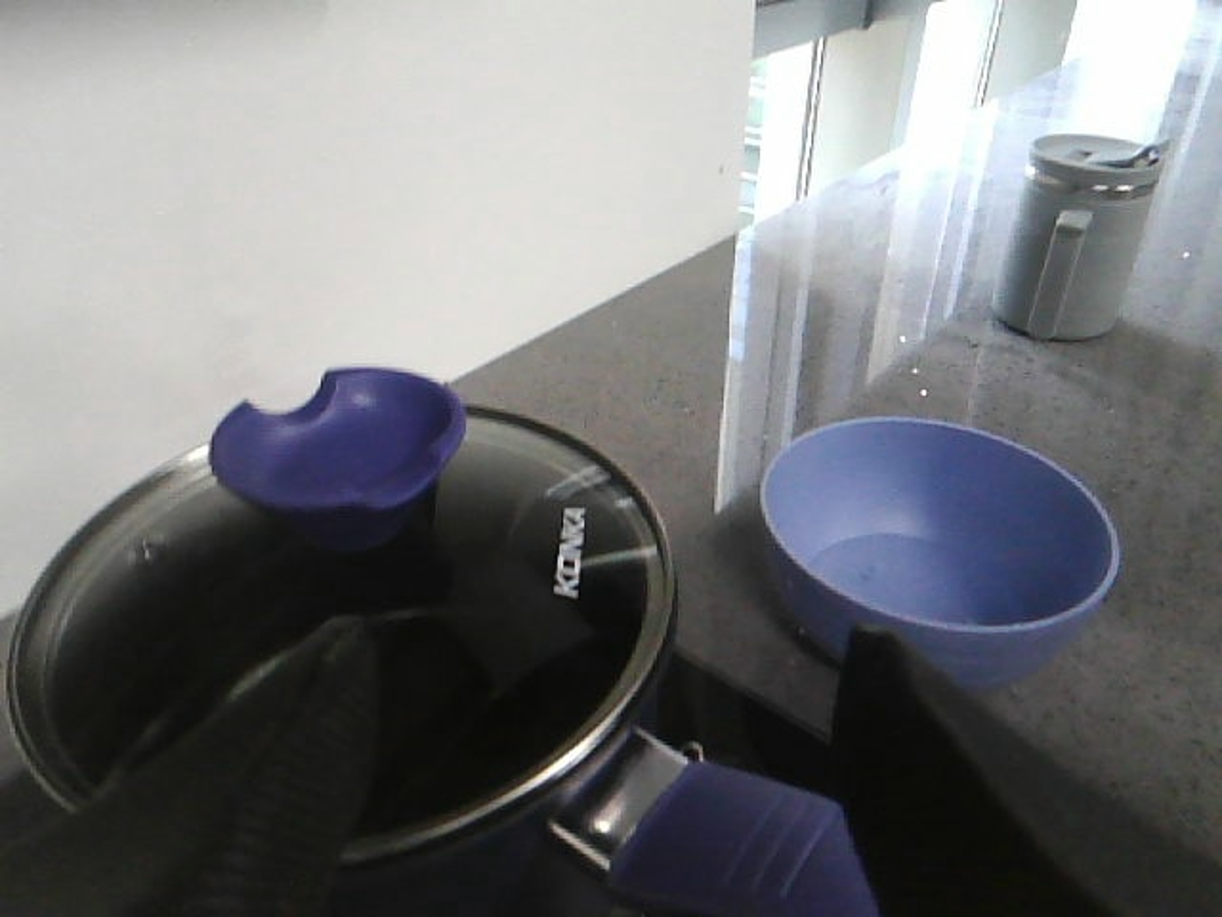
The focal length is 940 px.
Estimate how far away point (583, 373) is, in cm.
64.3
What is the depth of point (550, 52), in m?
0.596
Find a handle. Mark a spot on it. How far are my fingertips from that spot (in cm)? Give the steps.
Where the fingertips would meet: pixel (609, 687), depth ≈ 11.6 cm
Handle: pixel (1072, 228), depth ≈ 62.5 cm
Forward = object depth − fingertip depth = 62.5 − 11.6 = 50.9 cm
Right of the fingertips ≈ 30.3 cm
Down from the fingertips ≈ -15.9 cm
Straight-line distance = √(forward² + right² + down²) = √(50.9² + 30.3² + (-15.9)²) = 61.3 cm
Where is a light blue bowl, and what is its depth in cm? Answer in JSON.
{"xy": [940, 533], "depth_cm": 47.8}
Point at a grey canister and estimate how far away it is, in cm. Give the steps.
Position in the image: (1089, 191)
Edge pixels: (1052, 338), (1101, 136)
Size in the image = √((1101 − 1052)² + (338 − 136)²) = 208 px
Physical size ≈ 14.3 cm
Distance from the camera = focal length × physical size / size in the image = 940 × 14.3 / 208 = 64.6 cm
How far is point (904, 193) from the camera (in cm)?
93.9
